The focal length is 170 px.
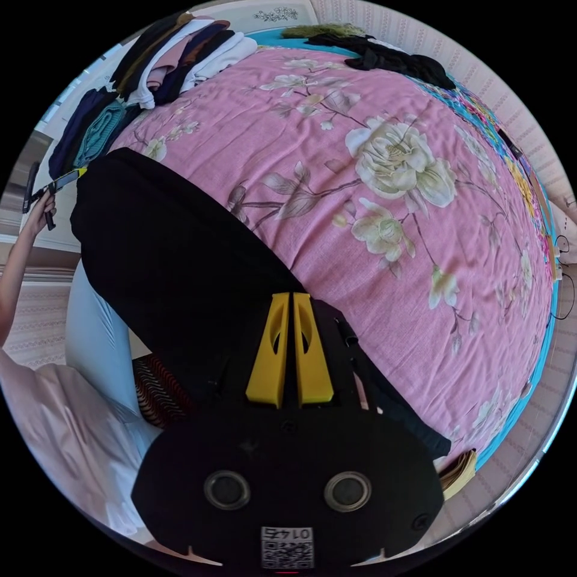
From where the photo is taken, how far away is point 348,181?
0.554 ft

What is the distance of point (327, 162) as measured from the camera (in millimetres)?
175

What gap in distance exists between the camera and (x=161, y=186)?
171 millimetres

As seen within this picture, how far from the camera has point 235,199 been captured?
18.1 centimetres

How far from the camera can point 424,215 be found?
0.154 meters

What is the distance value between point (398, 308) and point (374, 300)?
0.030 m

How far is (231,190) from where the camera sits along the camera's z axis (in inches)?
7.15

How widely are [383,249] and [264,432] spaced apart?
0.608 ft

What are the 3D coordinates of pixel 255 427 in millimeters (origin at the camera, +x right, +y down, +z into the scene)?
(-10, 42, 44)

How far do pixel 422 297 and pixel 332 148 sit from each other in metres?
0.226

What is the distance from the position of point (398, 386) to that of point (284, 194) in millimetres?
263

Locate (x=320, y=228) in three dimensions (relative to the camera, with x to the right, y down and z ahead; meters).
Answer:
(0.034, -0.070, 0.169)

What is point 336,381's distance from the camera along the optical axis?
63 millimetres

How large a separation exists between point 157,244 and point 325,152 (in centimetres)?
25.5

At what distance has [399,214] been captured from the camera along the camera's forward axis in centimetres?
15.9

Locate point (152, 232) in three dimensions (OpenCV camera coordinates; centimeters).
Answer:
(-18.1, -8.3, 17.4)

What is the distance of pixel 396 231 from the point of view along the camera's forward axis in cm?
15.8

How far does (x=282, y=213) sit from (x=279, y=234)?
0.026m
